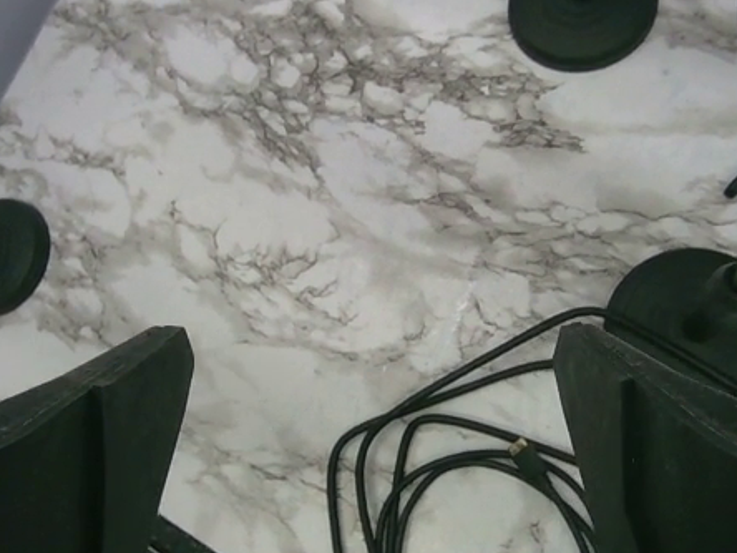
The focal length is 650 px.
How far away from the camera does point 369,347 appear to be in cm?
48.0

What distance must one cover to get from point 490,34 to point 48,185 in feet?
1.380

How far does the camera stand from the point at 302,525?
1.536 ft

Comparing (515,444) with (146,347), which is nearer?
(146,347)

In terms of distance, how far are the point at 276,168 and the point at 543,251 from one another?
0.228m

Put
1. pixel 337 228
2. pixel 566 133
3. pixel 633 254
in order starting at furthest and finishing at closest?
pixel 337 228, pixel 566 133, pixel 633 254

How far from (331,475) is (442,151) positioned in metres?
0.251

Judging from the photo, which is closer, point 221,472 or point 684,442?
point 684,442

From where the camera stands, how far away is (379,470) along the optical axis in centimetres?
45.8

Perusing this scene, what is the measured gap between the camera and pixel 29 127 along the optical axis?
2.091 feet

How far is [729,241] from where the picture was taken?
417mm

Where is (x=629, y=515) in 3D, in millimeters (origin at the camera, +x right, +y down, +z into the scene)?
(42, 38, 103)

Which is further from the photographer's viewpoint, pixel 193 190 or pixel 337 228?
pixel 193 190

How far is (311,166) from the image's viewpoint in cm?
52.8

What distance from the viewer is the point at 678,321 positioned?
0.400m

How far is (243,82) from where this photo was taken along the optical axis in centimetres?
56.8

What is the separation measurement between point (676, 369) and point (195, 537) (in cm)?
35.9

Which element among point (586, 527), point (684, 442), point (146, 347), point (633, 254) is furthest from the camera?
point (633, 254)

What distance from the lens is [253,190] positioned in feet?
1.774

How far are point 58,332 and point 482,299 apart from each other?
1.198 ft

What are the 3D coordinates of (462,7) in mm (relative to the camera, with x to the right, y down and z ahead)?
(76, -218, 517)

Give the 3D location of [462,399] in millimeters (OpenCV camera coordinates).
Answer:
(65, 84, 451)

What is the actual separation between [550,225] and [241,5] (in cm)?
34.8
